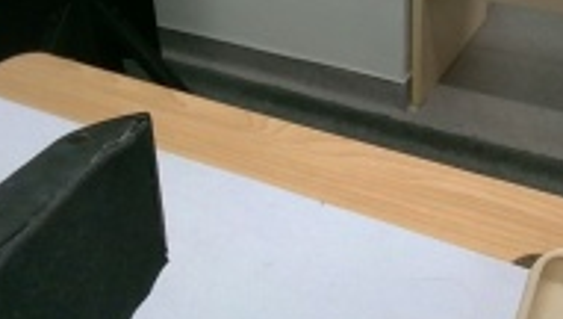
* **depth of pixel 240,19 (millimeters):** 1801
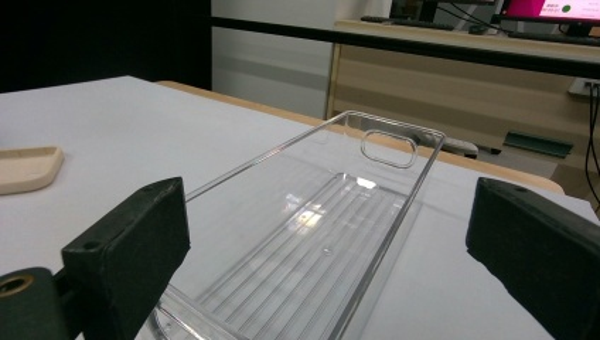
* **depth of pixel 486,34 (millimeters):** 1239
